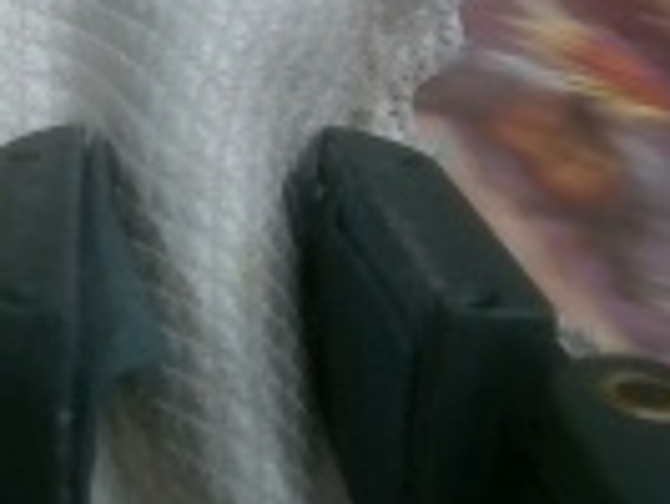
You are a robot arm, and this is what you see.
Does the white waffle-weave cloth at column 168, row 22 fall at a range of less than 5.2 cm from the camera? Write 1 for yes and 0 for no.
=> 0
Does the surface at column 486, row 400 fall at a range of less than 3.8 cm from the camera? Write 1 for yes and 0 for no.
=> 0
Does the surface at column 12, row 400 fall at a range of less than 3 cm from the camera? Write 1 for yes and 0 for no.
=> 0
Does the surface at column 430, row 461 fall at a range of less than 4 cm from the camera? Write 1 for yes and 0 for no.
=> 0
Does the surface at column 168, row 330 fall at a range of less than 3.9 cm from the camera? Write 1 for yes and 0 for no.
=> 0
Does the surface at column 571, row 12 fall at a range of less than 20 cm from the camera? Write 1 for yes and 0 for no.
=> 1
